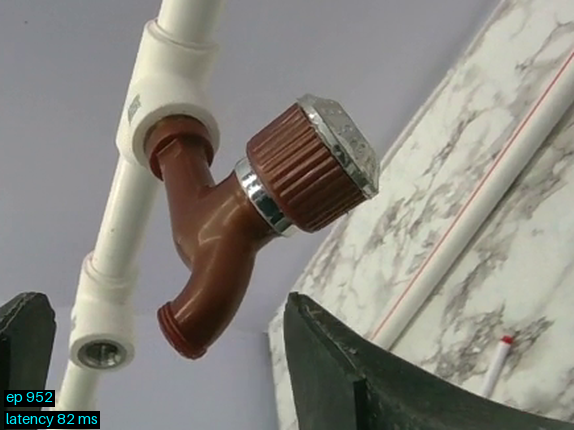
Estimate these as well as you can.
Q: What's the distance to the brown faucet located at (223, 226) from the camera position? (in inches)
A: Close to 6.9 inches.
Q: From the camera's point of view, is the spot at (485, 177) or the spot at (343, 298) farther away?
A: The spot at (343, 298), it's more distant.
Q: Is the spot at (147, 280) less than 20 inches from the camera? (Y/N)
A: N
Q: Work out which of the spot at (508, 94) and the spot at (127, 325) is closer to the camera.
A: The spot at (127, 325), I think.
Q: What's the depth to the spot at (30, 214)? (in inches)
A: Close to 31.5 inches.
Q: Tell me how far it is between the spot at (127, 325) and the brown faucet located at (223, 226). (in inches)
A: ~6.3 inches
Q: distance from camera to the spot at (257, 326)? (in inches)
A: Around 44.4 inches.
